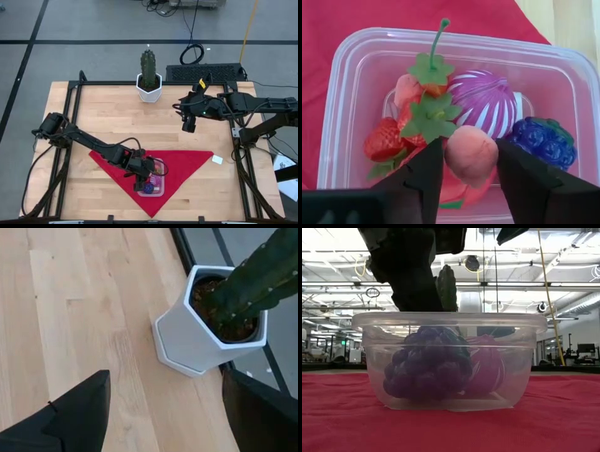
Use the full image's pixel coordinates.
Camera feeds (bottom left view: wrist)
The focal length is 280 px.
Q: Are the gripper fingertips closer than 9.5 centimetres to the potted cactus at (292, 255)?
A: No
